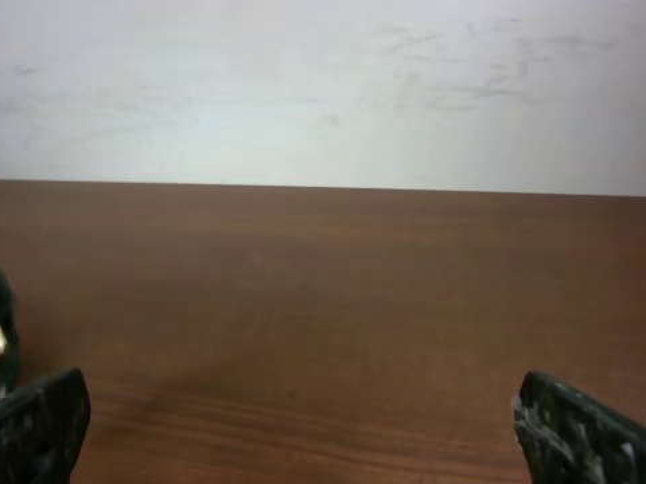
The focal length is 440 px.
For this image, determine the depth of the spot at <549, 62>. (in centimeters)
52.4

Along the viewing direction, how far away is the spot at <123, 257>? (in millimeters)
484

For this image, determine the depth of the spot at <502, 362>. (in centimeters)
34.0

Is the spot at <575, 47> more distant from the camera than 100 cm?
Nope.

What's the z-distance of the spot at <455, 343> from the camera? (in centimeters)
35.8

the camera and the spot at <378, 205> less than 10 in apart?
Nope.

